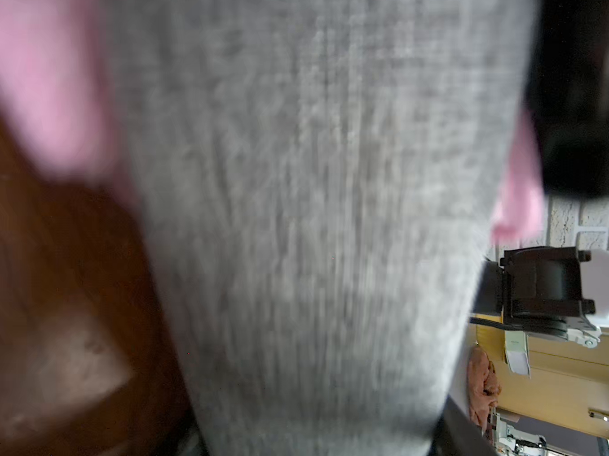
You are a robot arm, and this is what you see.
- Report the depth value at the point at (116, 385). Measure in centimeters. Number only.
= 7.7
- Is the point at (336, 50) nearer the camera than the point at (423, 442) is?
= yes
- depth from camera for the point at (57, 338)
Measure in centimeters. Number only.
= 6.7
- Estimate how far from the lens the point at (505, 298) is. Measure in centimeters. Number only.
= 33.9
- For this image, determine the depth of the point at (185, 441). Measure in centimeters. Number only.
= 8.0
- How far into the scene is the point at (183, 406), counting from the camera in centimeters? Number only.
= 9.2
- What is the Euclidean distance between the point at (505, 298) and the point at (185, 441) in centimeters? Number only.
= 37.1
